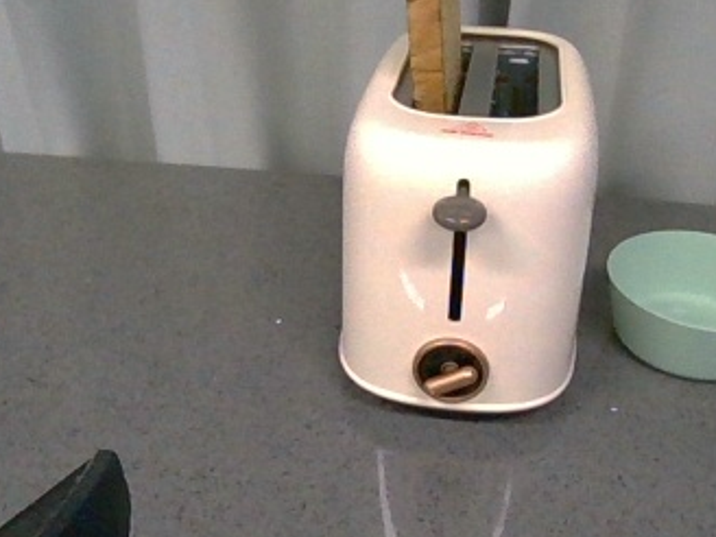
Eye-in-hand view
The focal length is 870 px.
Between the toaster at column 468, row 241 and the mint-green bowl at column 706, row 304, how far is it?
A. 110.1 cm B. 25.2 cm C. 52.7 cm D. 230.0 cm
B.
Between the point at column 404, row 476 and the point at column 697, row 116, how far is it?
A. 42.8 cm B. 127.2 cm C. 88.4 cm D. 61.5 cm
A.
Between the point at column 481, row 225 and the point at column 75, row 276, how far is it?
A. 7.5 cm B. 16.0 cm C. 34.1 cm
C.
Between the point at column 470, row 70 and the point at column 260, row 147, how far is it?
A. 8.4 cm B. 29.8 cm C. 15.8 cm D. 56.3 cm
B.
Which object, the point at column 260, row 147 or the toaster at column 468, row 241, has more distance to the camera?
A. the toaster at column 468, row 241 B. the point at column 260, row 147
B.
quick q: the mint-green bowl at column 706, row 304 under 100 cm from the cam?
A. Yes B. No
A.
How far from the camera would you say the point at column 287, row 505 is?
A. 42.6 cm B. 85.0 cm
A.
